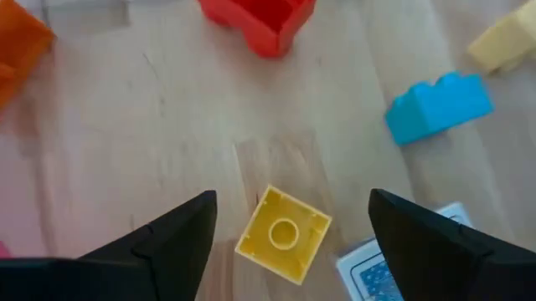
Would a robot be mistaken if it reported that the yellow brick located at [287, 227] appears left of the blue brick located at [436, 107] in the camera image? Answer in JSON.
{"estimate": "no"}

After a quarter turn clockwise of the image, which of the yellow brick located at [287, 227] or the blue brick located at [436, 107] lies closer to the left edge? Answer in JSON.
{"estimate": "the yellow brick"}

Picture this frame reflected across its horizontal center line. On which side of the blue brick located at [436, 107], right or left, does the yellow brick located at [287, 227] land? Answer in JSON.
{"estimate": "left"}

